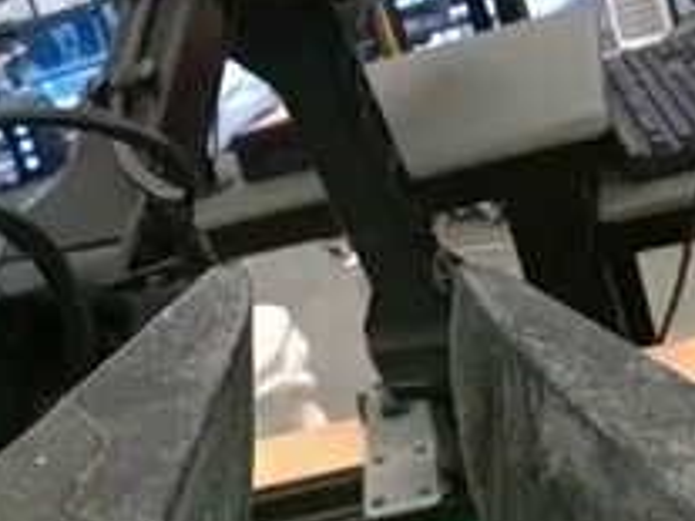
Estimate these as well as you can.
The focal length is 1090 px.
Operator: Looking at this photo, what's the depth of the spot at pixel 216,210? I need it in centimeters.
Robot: ~107.7 centimeters
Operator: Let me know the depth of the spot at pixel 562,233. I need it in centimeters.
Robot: ~101.6 centimeters
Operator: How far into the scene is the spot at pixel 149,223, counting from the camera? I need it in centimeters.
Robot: ~36.9 centimeters
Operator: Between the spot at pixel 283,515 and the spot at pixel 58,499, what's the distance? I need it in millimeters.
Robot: ~708 millimeters
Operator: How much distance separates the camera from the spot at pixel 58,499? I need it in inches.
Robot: ~2.5 inches
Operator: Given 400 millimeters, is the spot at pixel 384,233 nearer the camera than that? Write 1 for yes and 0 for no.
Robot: 0
